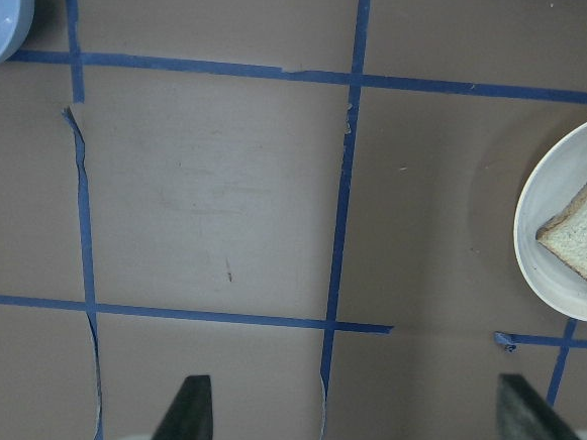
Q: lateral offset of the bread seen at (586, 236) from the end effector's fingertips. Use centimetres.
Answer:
23.0 centimetres right.
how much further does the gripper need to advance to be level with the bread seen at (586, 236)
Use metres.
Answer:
About 0.265 metres along the axis.
